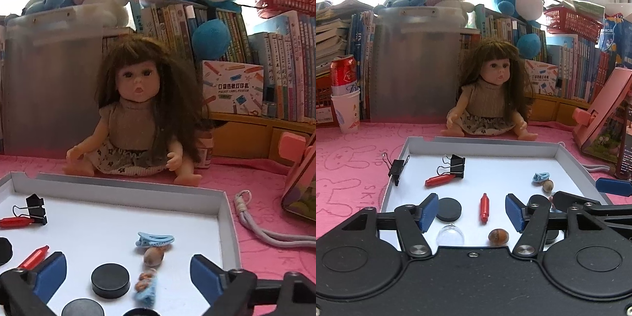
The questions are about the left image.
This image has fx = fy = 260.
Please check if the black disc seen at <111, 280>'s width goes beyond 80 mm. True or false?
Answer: False
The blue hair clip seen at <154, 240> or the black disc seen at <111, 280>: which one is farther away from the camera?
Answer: The blue hair clip
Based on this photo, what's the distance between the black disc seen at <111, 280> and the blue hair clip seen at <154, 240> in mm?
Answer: Roughly 66 mm
